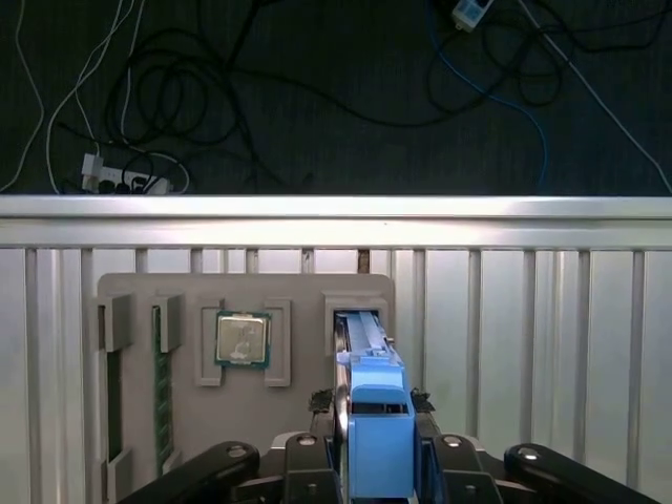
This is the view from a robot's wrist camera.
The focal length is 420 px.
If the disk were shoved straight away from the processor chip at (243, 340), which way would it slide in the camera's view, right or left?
right
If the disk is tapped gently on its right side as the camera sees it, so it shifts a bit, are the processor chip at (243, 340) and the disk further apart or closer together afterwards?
closer together
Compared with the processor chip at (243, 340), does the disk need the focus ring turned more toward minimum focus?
yes
